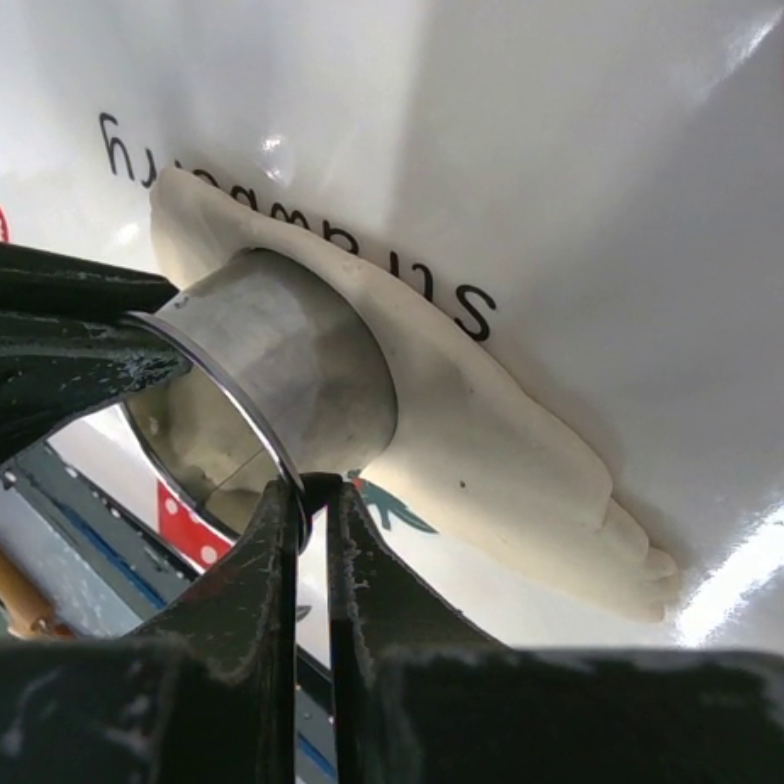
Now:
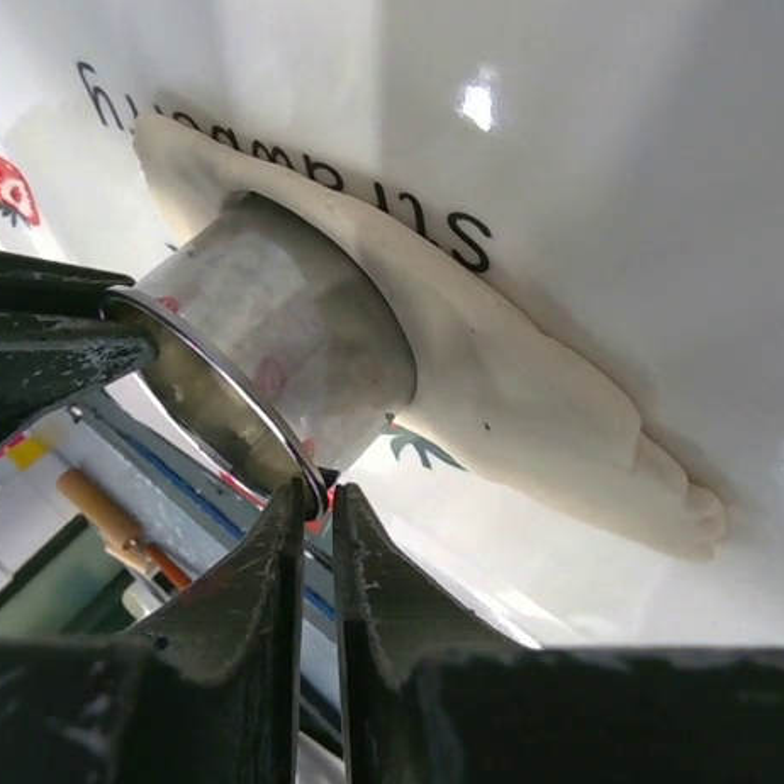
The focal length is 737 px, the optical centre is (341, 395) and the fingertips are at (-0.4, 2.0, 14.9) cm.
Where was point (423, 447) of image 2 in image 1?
[387, 507]
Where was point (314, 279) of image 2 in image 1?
[319, 325]
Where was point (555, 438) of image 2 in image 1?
[529, 498]
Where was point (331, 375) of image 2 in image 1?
[320, 414]
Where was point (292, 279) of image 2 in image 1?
[300, 323]
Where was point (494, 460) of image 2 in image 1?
[465, 518]
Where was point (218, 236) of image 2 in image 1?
[230, 279]
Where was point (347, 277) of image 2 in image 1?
[348, 327]
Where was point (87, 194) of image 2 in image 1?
[74, 237]
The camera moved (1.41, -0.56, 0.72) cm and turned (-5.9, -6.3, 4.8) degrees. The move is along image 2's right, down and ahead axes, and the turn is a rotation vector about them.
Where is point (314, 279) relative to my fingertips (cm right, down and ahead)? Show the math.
Same point in image 1: (319, 325)
Lens distortion: small
Corrected for the turn = (319, 325) rotated by (5.9, 6.3, -4.8) degrees = (391, 246)
Parallax in x = 391 − 314 = 77 px
Pixels from centre = 391 − 341 = 50 px
Depth = (focal length × move right − pixels from centre × move ahead) / parallax = (737 × 1.41 − 50 × 0.72) / 77 = (1039.17 − 36) / 77 = 1003.17 / 77 = 13.0 cm
Right of the camera = (x − centre x) × depth / focal length = (314 − 341) × 13.0 / 737 = -0.5 cm
Down from the camera = (y − centre y) × depth / focal length = (279 − 395) × 13.0 / 737 = -2.0 cm
Offset = (right, down, depth) − fingertips = (-0.5, -2.0, 13.0) − (-0.4, 2.0, 14.9) = (-0.1, -4.0, -1.9) cm
Between the fingers? no
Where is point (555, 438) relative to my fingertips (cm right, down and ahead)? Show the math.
Same point in image 1: (529, 498)
Lens distortion: small
Corrected for the turn = (529, 498) rotated by (5.9, 6.3, -4.8) degrees = (621, 404)
Parallax in x = 621 − 555 = 66 px
Pixels from centre = 621 − 341 = 280 px
Depth = (focal length × move right − pixels from centre × move ahead) / parallax = (737 × 1.41 − 280 × 0.72) / 66 = (1039.17 − 201.6) / 66 = 837.57 / 66 = 12.7 cm
Right of the camera = (x − centre x) × depth / focal length = (555 − 341) × 12.7 / 737 = 3.7 cm
Down from the camera = (y − centre y) × depth / focal length = (438 − 395) × 12.7 / 737 = 0.7 cm
Offset = (right, down, depth) − fingertips = (3.7, 0.7, 12.7) − (-0.4, 2.0, 14.9) = (4.1, -1.3, -2.2) cm
Between the fingers? no
